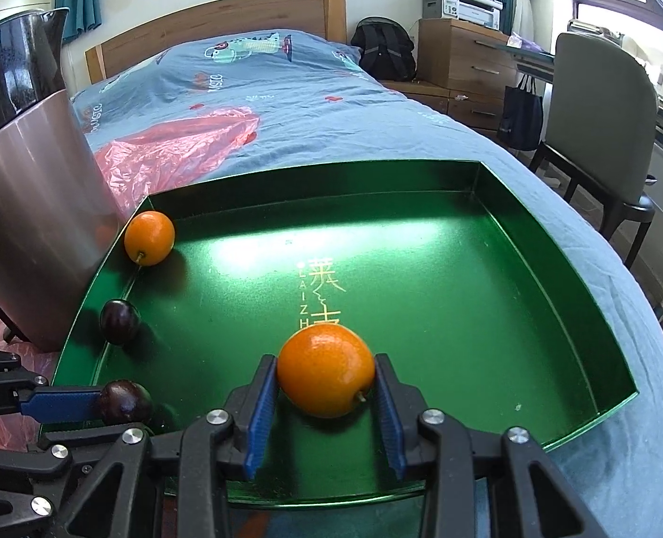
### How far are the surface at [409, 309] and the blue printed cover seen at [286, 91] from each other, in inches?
That's roughly 28.9 inches.

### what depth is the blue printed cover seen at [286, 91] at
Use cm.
That's 67.0 centimetres.

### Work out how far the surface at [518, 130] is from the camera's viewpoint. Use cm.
Roughly 114.0 centimetres.

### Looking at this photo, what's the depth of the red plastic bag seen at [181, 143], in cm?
37.7 centimetres, roughly.

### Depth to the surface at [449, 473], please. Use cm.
The surface at [449, 473] sits about 5.2 centimetres away.

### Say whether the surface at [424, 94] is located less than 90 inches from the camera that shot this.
Yes

